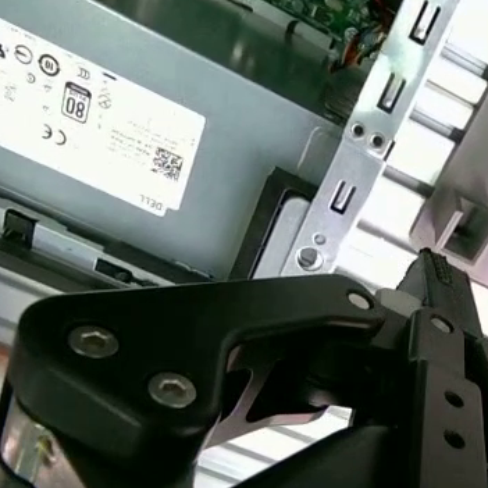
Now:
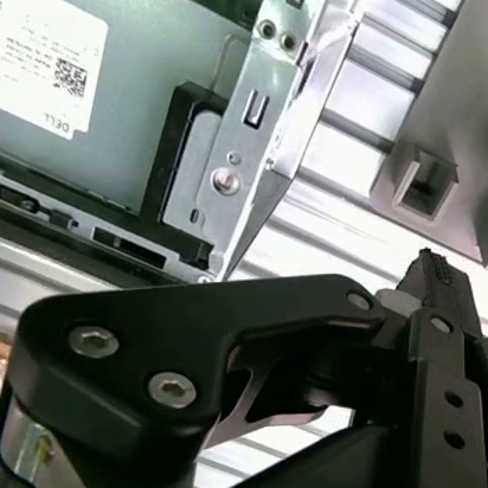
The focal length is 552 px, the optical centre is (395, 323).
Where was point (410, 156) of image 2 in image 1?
[452, 202]
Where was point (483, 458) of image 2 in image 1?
on the gripper
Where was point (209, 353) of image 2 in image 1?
on the gripper
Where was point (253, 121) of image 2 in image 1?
[339, 207]
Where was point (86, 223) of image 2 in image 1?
hidden
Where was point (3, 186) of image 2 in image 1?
[100, 260]
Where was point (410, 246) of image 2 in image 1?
hidden
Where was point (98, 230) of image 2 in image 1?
hidden
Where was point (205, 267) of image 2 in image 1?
hidden
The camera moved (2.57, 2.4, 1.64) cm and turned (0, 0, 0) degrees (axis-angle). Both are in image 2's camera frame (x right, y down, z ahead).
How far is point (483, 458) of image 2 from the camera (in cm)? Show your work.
Match in image 1: it moves with the camera, so can't triangulate
Depth by eye ≈ 8.4 cm
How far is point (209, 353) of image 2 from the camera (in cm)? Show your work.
Match in image 1: it moves with the camera, so can't triangulate
Depth by eye ≈ 8.3 cm
